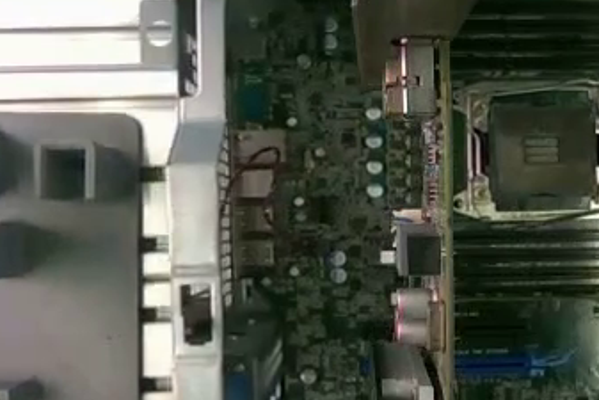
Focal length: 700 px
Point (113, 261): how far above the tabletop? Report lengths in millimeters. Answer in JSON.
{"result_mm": 0}
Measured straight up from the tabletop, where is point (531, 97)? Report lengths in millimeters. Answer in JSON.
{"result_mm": 16}
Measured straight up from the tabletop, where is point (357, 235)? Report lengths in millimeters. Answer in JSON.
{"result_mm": 17}
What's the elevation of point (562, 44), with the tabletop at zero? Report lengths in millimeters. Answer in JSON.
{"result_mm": 18}
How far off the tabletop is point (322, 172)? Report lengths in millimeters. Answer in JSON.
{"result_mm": 17}
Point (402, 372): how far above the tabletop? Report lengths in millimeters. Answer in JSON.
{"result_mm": 252}
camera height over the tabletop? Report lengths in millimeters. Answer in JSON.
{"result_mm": 398}
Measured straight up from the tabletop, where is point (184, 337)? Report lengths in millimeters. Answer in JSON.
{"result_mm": 167}
